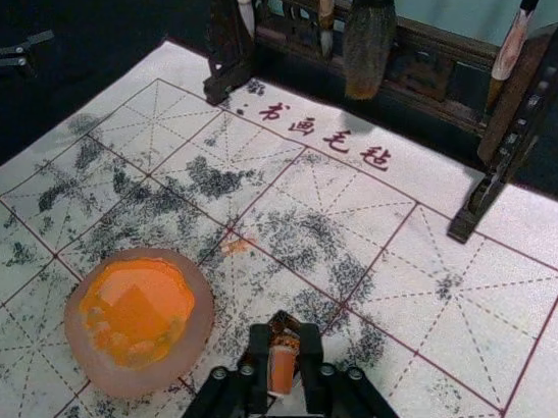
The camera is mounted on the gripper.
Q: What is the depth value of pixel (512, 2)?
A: 12.6 inches.
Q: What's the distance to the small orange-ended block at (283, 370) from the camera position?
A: 5.8 inches.
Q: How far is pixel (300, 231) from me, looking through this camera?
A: 11.5 inches.
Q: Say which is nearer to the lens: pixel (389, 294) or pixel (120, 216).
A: Pixel (389, 294).
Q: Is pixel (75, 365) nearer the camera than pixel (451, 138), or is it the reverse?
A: Pixel (75, 365).
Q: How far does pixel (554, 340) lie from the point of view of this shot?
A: 9.1 inches.
